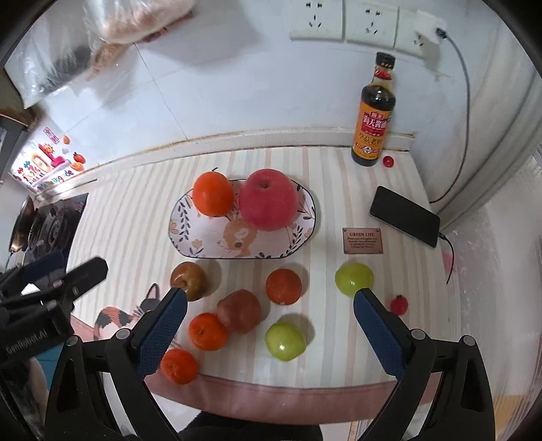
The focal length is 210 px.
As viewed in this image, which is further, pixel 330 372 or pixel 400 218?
pixel 400 218

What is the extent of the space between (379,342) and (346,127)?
437 millimetres

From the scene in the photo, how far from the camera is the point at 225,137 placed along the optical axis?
0.436m

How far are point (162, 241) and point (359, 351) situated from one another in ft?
1.375

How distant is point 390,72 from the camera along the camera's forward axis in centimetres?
21.8

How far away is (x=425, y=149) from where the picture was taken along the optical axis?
1.276 ft

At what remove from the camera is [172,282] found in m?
0.305

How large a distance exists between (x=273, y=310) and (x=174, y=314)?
24.5 centimetres

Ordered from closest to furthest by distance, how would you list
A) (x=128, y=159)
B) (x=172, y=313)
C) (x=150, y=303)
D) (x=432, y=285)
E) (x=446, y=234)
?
(x=172, y=313), (x=432, y=285), (x=150, y=303), (x=446, y=234), (x=128, y=159)

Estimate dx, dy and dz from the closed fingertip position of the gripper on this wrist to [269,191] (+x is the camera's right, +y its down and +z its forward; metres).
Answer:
(-0.003, -0.094, 0.177)

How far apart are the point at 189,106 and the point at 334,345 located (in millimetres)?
515

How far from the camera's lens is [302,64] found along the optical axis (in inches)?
10.79

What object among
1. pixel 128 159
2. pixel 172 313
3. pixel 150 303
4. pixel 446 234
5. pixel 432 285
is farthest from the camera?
pixel 128 159

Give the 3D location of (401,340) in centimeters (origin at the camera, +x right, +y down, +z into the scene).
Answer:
(5.2, 4.4, 6.4)

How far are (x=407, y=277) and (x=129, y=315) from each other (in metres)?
0.540

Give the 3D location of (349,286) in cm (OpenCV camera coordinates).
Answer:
(11.2, 8.0, 28.4)

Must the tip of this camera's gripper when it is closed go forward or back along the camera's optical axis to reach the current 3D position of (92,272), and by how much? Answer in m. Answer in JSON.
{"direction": "back", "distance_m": 0.027}

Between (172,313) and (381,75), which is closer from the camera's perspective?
(172,313)

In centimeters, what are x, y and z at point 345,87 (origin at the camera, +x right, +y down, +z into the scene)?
(13.7, -26.2, 30.6)

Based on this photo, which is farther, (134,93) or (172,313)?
(134,93)

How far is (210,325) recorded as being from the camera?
279 millimetres

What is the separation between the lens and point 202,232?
0.382 metres

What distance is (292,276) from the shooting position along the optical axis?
11.62 inches

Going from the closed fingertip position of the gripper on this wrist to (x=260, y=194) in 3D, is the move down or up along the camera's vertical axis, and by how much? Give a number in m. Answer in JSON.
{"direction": "up", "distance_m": 0.089}

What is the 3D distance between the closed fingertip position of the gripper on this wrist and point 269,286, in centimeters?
16.8

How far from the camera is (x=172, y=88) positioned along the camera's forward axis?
31.1 centimetres

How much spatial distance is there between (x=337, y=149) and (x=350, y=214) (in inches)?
6.53
